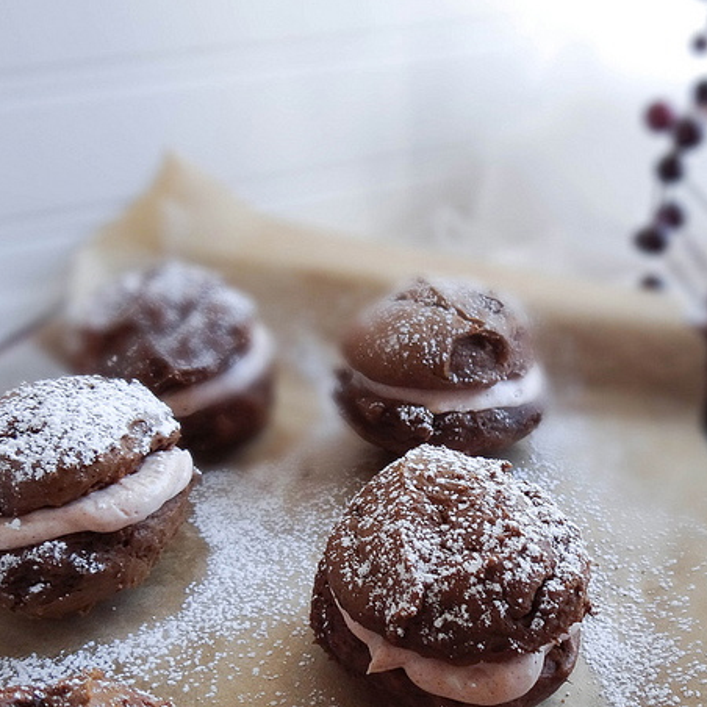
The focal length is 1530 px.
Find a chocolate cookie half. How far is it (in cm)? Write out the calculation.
Pixel: (452, 587)
Endpoints: (352, 502), (562, 681)
Apparent span = √((562 − 352)² + (681 − 502)²) = 276 px
Real span ≈ 6.0 cm
Depth = focal length × real span ÷ apparent span = 1530 × 6.0 ÷ 276 = 33.3 cm
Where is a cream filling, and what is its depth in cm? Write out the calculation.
Pixel: (452, 674)
Endpoints: (346, 624), (532, 685)
Apparent span = √((532 − 346)² + (685 − 624)²) = 196 px
Real span ≈ 4.3 cm
Depth = focal length × real span ÷ apparent span = 1530 × 4.3 ÷ 196 = 33.6 cm
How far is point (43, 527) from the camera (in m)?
0.350
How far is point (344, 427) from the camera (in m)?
0.419
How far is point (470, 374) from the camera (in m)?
0.397
